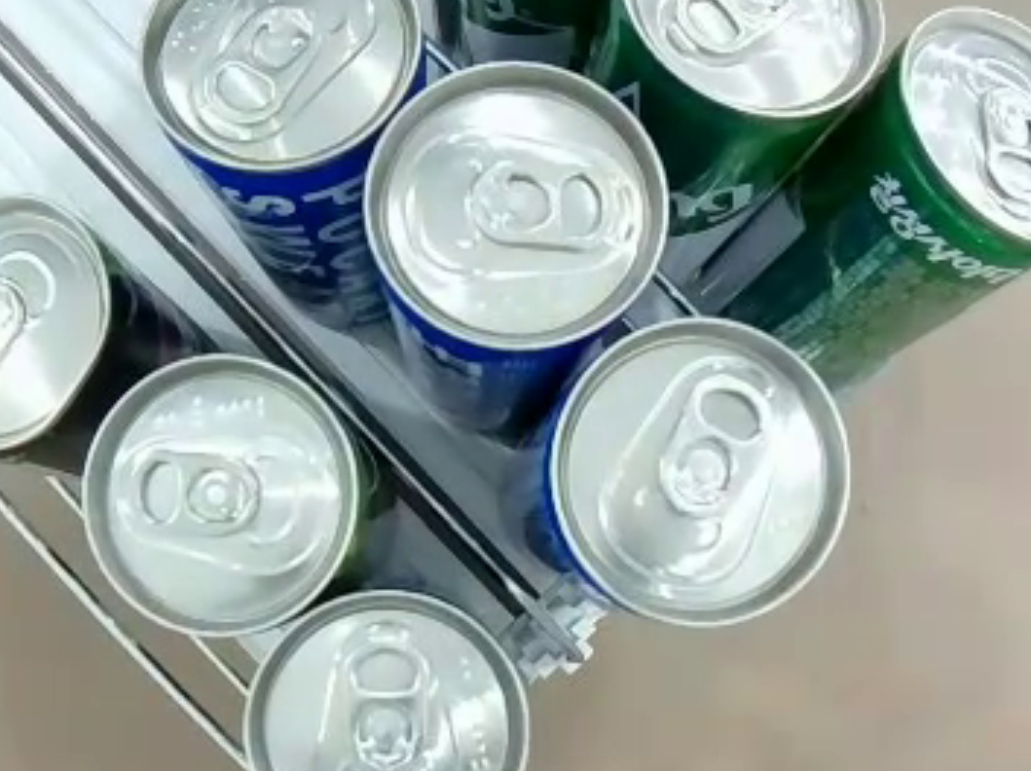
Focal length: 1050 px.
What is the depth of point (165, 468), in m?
0.19
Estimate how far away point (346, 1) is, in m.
0.17
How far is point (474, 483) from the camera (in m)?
0.31
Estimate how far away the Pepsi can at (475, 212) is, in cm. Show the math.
Actual size ~ 5.0 cm
Endpoints: (384, 137), (609, 323)
Apparent size = sqrt((609 - 384)**2 + (323 - 137)**2) = 292 px
Distance = focal length * actual size / apparent size = 1050 * 5.0 / 292 = 18.0 cm
